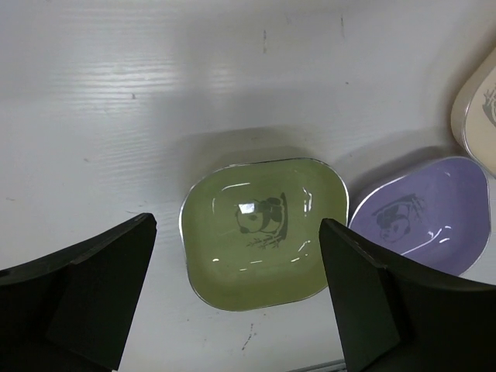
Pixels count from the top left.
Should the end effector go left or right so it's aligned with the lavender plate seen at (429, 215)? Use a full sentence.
The lavender plate seen at (429, 215) lies to the gripper's right.
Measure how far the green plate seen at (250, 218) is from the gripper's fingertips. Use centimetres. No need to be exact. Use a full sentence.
The separation between the fingertips and the green plate seen at (250, 218) measures 14 cm.
